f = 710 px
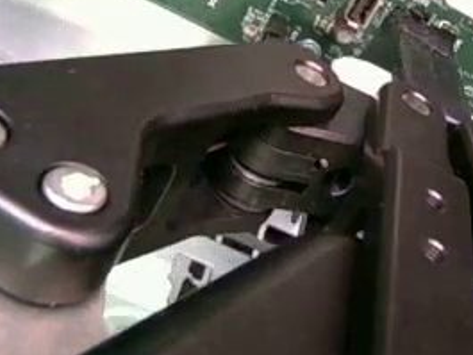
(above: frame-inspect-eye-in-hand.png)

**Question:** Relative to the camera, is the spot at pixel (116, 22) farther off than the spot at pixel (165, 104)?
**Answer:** Yes

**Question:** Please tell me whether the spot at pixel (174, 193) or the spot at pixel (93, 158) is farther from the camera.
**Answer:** spot at pixel (174, 193)

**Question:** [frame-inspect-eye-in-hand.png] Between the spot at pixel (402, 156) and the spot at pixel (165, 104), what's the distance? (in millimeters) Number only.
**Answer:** 34

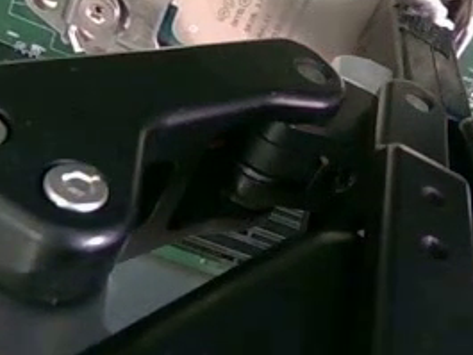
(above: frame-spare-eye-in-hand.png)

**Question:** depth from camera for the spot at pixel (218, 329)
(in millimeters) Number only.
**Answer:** 74

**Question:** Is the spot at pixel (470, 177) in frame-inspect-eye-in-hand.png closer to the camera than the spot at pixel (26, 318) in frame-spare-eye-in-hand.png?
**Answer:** No

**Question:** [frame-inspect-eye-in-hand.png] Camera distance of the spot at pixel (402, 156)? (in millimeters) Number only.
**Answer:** 101

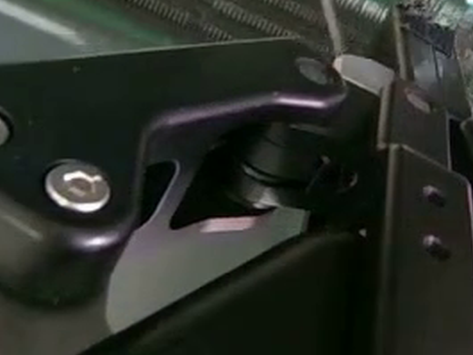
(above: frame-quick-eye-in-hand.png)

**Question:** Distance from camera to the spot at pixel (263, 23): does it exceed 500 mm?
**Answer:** No

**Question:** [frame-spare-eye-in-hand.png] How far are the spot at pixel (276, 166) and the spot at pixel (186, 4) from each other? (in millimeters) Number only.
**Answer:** 57

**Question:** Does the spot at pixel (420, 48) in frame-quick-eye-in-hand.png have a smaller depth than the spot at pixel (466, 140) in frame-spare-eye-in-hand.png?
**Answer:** No

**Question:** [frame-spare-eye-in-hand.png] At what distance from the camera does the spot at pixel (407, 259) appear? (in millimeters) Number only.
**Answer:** 81

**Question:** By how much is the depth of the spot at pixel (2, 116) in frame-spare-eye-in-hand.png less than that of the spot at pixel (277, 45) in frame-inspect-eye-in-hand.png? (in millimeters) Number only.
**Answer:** 37

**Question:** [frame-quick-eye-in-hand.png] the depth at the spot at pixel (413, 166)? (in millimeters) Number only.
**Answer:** 97

